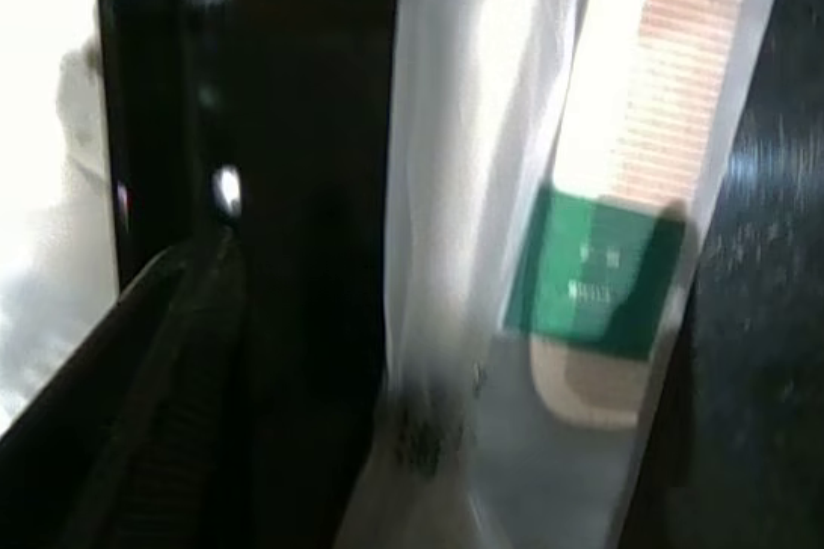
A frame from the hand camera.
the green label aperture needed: 1.2 in
